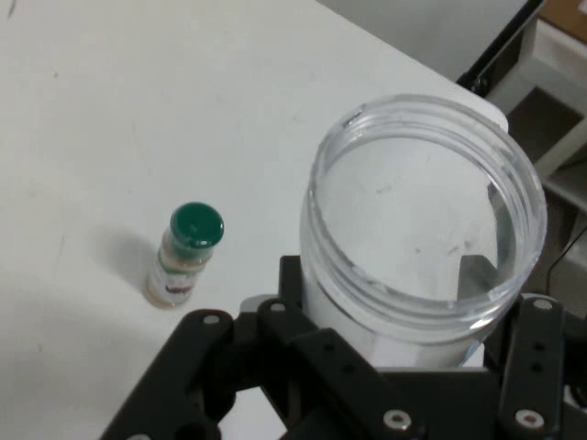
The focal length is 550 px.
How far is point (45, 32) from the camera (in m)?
0.546
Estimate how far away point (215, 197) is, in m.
0.519
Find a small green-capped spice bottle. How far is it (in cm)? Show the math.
Location: (194, 231)
Opposite edges: (160, 244), (205, 266)
Span in the image = sqrt((205 - 160)^2 + (266 - 244)^2) = 50 px
Actual span ≈ 3.5 cm
Depth = focal length * actual span / span in the image = 550 * 3.5 / 50 = 38.5 cm
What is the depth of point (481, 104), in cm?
74.8
